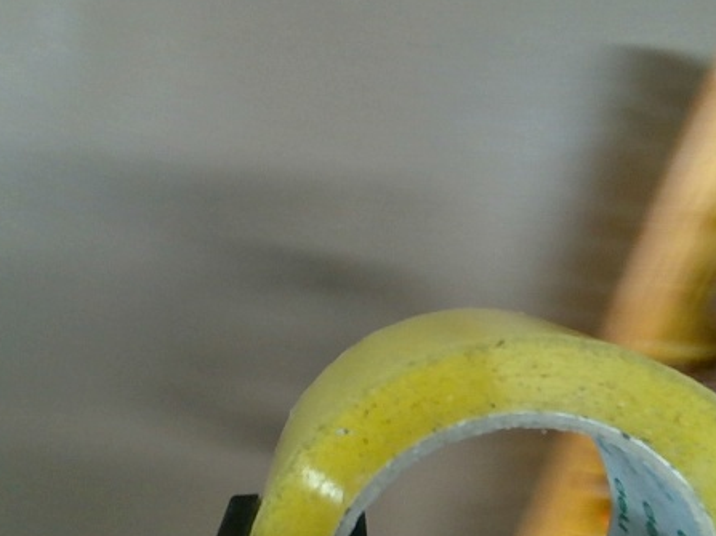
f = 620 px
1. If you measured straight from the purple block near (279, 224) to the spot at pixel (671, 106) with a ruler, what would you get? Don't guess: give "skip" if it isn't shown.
skip
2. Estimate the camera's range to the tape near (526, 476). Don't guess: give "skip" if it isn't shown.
32.4 cm
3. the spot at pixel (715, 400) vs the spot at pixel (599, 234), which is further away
the spot at pixel (599, 234)
